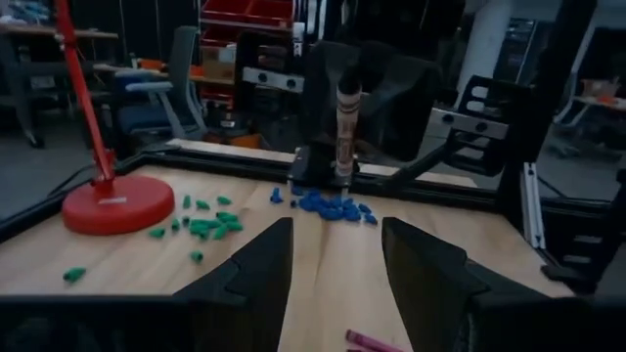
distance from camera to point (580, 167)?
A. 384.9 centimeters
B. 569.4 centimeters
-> A
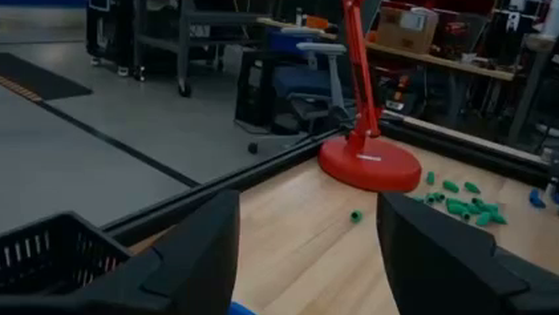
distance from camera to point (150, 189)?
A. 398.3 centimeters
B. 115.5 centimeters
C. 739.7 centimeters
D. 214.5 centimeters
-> D
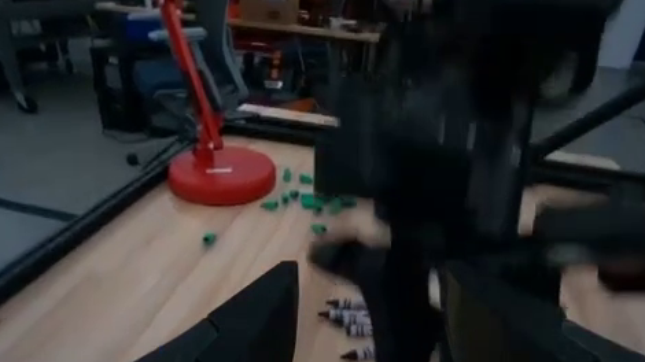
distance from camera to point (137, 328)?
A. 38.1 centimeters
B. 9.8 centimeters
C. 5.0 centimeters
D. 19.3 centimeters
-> A
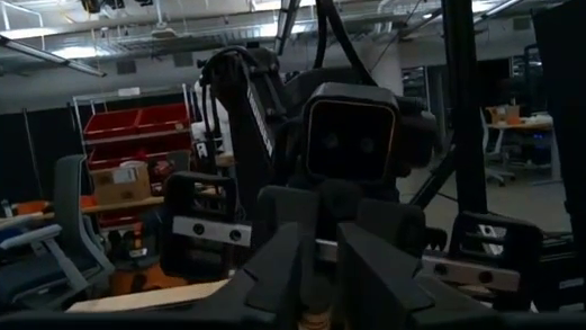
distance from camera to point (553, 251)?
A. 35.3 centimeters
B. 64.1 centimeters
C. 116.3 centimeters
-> B
